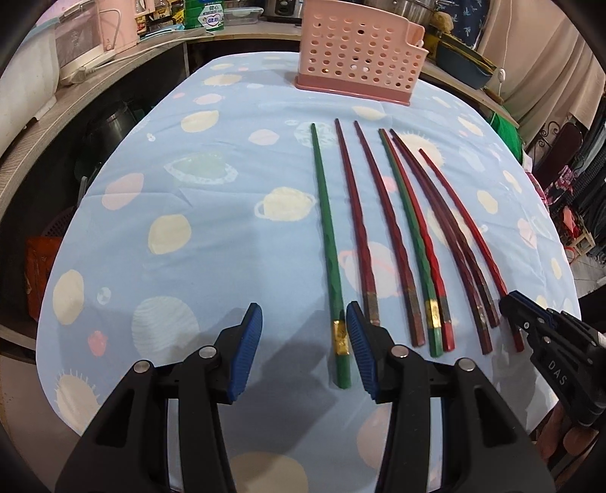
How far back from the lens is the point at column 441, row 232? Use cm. roughly 17.4 centimetres
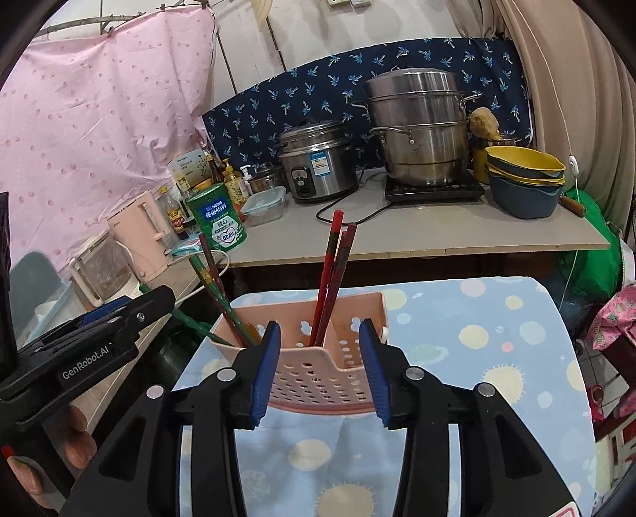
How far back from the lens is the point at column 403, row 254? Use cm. roughly 47.9 centimetres
